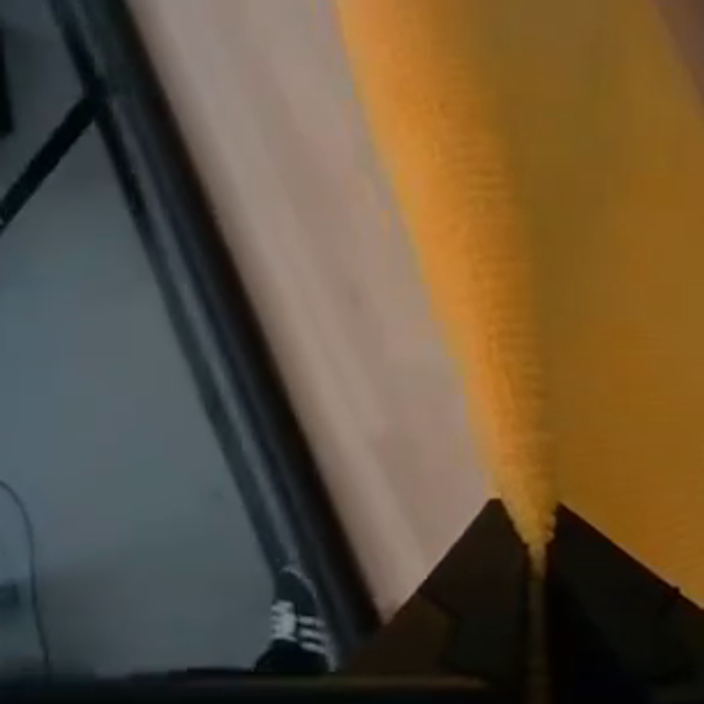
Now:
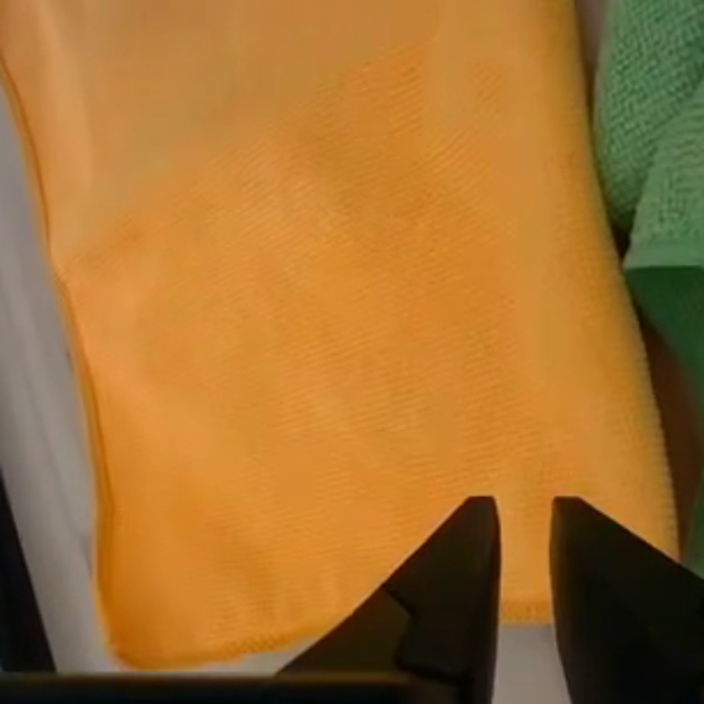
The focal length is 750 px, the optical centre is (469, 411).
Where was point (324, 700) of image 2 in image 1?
on the gripper
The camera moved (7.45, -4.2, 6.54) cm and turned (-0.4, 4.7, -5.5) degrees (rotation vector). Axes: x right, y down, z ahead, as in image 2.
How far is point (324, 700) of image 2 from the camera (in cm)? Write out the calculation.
Same point in image 1: it moves with the camera, so can't triangulate
Depth by eye ~ 3.4 cm
